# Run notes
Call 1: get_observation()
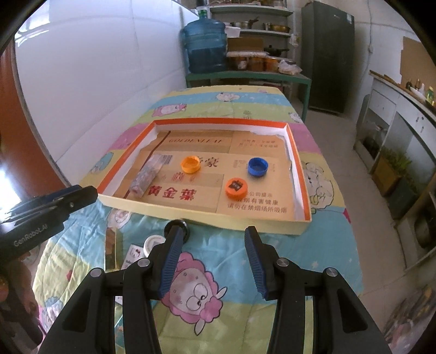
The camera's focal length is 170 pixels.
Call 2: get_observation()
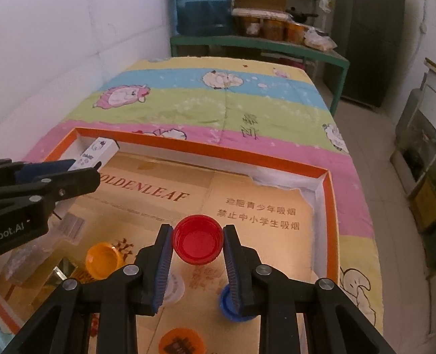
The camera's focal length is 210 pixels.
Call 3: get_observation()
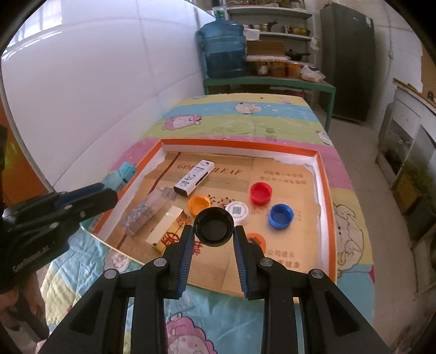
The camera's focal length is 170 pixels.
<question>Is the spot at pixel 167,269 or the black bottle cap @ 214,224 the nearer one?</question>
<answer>the spot at pixel 167,269</answer>
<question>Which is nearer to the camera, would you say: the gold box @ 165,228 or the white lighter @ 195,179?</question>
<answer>the gold box</answer>
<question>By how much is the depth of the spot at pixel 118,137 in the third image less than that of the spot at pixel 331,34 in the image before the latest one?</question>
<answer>1015 millimeters</answer>
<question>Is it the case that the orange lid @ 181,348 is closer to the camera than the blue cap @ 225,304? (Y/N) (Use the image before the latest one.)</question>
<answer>Y</answer>
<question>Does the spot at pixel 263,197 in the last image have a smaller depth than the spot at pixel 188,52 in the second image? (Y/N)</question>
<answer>Y</answer>
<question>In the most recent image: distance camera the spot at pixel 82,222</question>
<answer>117 millimeters</answer>
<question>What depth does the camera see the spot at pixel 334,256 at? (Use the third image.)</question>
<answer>126 millimeters</answer>
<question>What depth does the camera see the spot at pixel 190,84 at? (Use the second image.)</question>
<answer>375 millimeters</answer>
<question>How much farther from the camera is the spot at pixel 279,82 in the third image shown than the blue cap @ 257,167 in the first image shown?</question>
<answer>506 millimeters</answer>
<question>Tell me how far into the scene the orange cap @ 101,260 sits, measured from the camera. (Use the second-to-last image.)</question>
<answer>132 millimeters</answer>
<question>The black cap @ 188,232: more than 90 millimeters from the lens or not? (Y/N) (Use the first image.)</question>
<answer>Y</answer>
